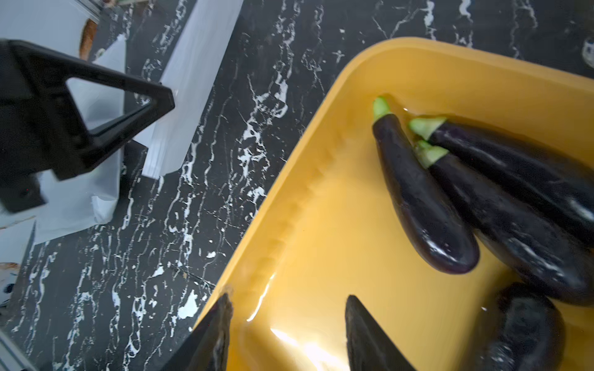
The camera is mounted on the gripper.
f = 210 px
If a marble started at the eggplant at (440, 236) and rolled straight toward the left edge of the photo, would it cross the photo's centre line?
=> Yes
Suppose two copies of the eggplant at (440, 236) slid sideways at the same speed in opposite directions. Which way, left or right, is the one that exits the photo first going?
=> Right
